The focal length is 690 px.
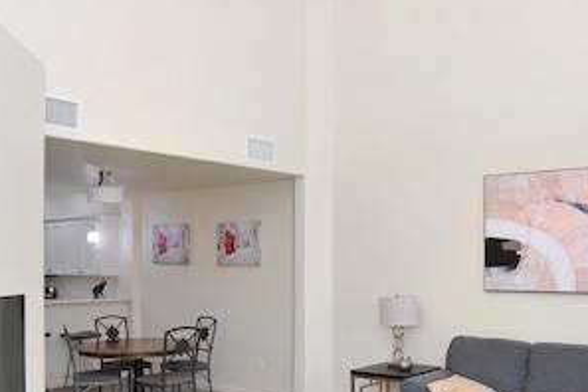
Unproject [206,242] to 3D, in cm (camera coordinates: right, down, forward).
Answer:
(-99, 56, 819)

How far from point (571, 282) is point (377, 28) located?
9.92 ft

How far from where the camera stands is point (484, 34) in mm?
6067

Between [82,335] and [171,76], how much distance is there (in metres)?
2.97

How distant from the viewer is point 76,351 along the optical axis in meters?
6.96

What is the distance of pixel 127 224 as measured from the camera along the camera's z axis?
30.4 feet

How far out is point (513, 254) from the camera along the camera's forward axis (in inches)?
224

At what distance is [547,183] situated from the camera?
219 inches

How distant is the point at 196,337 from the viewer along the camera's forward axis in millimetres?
7322

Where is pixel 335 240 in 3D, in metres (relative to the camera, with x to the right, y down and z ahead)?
(0.43, 0.45, 6.93)

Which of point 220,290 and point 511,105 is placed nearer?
point 511,105

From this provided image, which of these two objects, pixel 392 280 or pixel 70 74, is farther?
pixel 392 280

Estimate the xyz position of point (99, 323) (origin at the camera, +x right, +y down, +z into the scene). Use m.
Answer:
(-2.37, 1.59, 8.75)

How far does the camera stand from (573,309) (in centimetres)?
536

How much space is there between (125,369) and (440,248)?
138 inches

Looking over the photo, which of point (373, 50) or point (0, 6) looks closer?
point (0, 6)

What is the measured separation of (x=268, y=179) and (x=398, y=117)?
1564 mm

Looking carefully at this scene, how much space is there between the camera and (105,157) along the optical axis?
5.98m

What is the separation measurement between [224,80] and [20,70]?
7.70 ft

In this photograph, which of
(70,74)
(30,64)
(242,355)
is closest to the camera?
(30,64)

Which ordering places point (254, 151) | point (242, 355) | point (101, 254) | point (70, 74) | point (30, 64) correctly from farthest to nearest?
point (101, 254) > point (242, 355) > point (254, 151) > point (70, 74) > point (30, 64)

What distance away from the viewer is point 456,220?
612 cm

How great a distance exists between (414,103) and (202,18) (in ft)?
6.59
